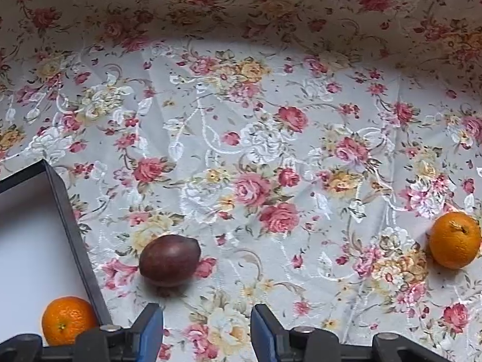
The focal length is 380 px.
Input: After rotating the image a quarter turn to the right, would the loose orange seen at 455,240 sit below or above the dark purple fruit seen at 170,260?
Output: below
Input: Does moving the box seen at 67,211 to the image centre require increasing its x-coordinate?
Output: yes
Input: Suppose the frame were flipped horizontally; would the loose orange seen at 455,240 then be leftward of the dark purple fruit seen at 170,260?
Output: yes
